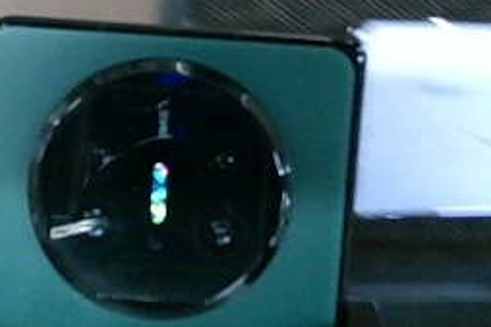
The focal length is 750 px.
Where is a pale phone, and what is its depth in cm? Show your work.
Location: (439, 117)
Edges: (440, 20), (440, 217)
Span in the image = 217 - 20 = 197 px
Real span ≈ 8.8 cm
Depth = focal length × real span / span in the image = 750 × 8.8 / 197 = 33.5 cm
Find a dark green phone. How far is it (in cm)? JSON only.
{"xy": [159, 267], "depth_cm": 13.7}
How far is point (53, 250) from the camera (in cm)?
13.6
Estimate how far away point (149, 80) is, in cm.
13.5
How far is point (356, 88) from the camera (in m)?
0.139
